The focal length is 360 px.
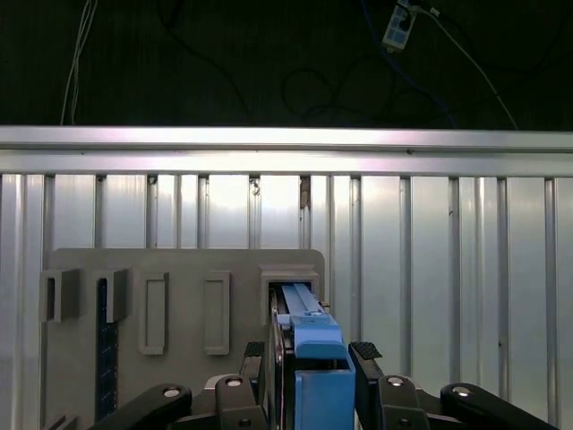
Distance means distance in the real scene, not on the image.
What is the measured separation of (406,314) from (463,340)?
50mm

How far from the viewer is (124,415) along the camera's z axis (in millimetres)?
92

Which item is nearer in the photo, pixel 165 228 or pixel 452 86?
pixel 165 228

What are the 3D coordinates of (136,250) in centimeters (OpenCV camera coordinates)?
(-11.2, 2.3, 26.6)

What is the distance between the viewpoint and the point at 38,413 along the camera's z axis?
26.5cm

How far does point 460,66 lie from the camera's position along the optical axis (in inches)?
44.66

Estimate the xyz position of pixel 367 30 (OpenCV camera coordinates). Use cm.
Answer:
(26.4, -60.5, 112.5)

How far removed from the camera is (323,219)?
0.922 feet

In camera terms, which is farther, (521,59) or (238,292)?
(521,59)

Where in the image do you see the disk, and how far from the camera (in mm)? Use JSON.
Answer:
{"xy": [309, 359], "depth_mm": 123}

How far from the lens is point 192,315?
0.27 m

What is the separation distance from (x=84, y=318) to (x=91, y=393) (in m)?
0.06

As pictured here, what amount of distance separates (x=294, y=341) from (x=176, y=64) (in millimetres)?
1162

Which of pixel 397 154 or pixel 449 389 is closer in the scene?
pixel 449 389

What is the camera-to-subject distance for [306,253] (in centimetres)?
27.2

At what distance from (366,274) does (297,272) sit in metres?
0.07

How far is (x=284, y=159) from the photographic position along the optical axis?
28.1cm

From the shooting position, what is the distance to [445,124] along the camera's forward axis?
1.13 m
